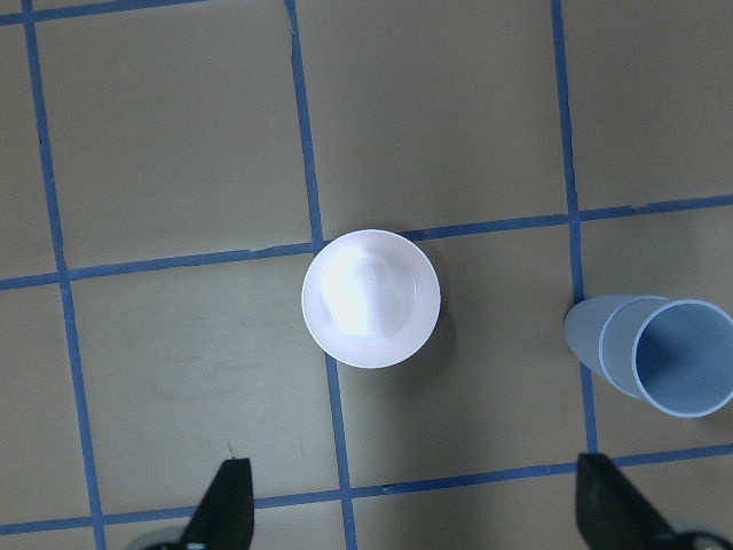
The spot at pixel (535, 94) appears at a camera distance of 49.3 centimeters.
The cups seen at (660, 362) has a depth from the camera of 43.8 centimeters.
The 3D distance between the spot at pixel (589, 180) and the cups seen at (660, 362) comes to 17.5 centimeters.
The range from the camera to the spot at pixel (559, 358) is 50.6 centimeters.
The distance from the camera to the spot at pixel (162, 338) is 50.2 centimeters.
